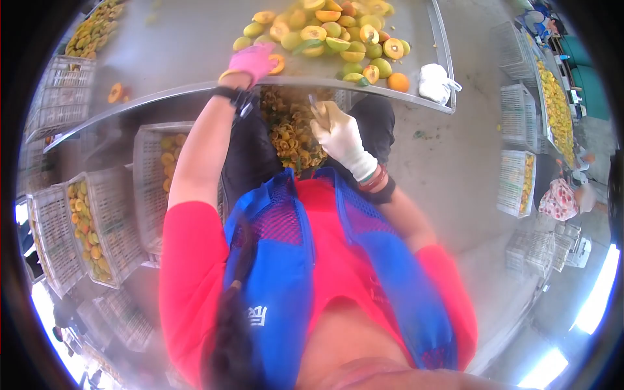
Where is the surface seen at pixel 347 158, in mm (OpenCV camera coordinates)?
(47, -74, 351)

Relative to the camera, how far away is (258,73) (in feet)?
1.011

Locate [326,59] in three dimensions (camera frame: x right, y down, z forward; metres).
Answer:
(0.016, -0.400, 0.467)

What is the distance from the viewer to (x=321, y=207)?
1.154 ft

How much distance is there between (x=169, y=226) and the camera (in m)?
0.202

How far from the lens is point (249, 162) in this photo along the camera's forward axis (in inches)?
17.68

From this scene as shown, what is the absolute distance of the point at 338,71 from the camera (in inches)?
18.51

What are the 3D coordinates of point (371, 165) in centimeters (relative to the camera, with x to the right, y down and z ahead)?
(9.4, -6.3, 35.5)

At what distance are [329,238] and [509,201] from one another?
1.765m

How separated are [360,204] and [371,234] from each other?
0.080 m

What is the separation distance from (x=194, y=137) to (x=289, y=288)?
0.271m

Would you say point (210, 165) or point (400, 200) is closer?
point (210, 165)

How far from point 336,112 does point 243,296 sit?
0.312 metres

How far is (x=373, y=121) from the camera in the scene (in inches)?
17.93

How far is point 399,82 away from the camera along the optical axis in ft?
1.597

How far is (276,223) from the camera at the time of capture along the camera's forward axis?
0.271 m

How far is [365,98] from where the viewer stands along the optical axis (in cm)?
45.8

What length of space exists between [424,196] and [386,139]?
0.787m

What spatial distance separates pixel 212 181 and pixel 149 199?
68.4 centimetres
